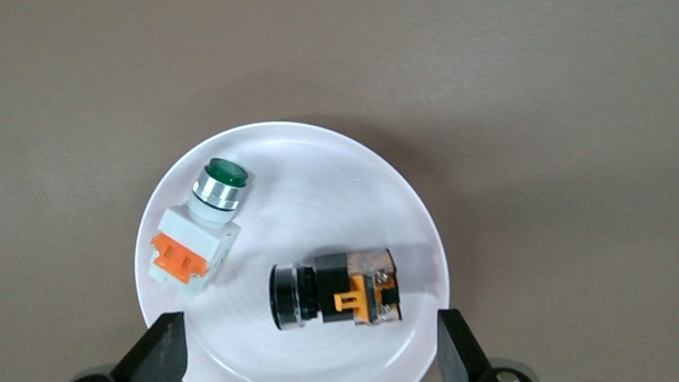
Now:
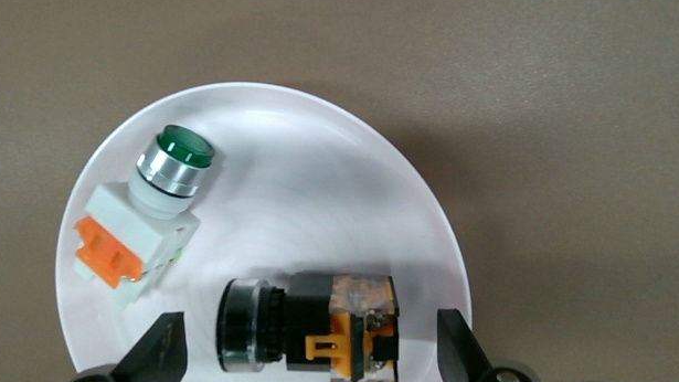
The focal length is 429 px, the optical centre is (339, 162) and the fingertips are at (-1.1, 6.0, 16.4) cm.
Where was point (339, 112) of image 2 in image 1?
[336, 135]
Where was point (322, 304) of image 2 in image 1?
[342, 272]
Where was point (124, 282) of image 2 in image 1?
[192, 278]
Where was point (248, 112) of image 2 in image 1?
[268, 141]
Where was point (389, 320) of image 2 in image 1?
[390, 276]
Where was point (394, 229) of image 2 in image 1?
[387, 215]
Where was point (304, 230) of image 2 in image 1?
[320, 223]
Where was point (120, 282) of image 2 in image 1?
[190, 278]
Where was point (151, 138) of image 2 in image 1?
[201, 169]
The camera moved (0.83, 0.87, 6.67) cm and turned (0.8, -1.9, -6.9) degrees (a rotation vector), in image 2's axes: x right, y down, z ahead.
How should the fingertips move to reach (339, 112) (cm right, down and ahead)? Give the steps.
Same point in image 1: (336, 135)
Lens distortion: small
Without the rotation = (336, 135) rotated by (-0.8, 1.9, 6.9) degrees = (353, 142)
Parallax in y = 142 - 112 = 30 px
Pixels from centre = 142 - 162 = -20 px
Depth = (focal length × move down - pixels from centre × move ahead) / parallax = (429 × 0.87 - (-20) × 6.67) / 30 = (373.23 - (-133.4)) / 30 = 506.63 / 30 = 16.9 cm
Right of the camera = (x - centre x) × depth / focal length = (339 - 339) × 16.9 / 429 = 0.0 cm
Down from the camera = (y - centre y) × depth / focal length = (112 - 162) × 16.9 / 429 = -2.0 cm
From the fingertips = (right, down, depth) - fingertips = (0.0, -2.0, 16.9) - (-1.1, 6.0, 16.4) = (1.1, -8.0, 0.5) cm
Between the fingers? no
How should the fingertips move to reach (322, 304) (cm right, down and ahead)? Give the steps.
Same point in image 1: (342, 272)
Lens distortion: small
Without the rotation = (342, 272) rotated by (-0.8, 1.9, 6.9) degrees = (343, 279)
Parallax in y = 279 - 304 = -25 px
Pixels from centre = 279 - 162 = 117 px
Depth = (focal length × move down - pixels from centre × move ahead) / parallax = (429 × 0.87 - 117 × 6.67) / (-25) = (373.23 - 780.39) / (-25) = -407.16 / (-25) = 16.3 cm
Right of the camera = (x - centre x) × depth / focal length = (322 - 339) × 16.3 / 429 = -0.6 cm
Down from the camera = (y - centre y) × depth / focal length = (304 - 162) × 16.3 / 429 = 5.4 cm
From the fingertips = (right, down, depth) - fingertips = (-0.6, 5.4, 16.3) - (-1.1, 6.0, 16.4) = (0.5, -0.6, -0.1) cm
Between the fingers? yes
